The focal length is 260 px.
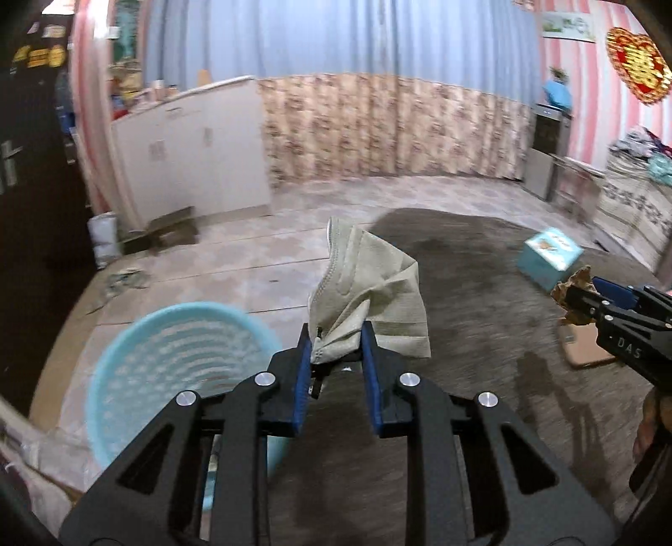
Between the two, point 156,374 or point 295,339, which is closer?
point 156,374

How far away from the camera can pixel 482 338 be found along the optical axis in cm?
23.7

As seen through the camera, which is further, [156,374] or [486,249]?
[486,249]

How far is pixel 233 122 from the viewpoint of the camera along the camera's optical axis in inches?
49.63

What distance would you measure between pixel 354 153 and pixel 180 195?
1444 millimetres

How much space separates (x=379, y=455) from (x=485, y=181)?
2.811m

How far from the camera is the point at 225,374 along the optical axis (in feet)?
1.165

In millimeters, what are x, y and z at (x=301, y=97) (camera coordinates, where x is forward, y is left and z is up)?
(1743, 269, 1355)

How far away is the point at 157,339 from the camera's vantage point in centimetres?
28.3

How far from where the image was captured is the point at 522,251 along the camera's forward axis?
0.305 metres

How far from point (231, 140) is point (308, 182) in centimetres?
92.1

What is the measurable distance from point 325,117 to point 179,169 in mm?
1215

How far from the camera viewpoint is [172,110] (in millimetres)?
1098

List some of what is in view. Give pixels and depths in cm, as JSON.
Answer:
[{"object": "round pale-blue plastic basket", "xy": [138, 349], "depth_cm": 26.1}, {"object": "crumpled grey-beige face mask", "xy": [369, 286], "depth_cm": 12.9}]

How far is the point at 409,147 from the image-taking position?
2.123 metres

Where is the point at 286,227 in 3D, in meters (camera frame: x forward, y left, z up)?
(1.509, 0.291, 0.236)

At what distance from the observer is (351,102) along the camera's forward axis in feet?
5.966

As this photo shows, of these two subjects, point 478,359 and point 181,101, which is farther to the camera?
point 181,101
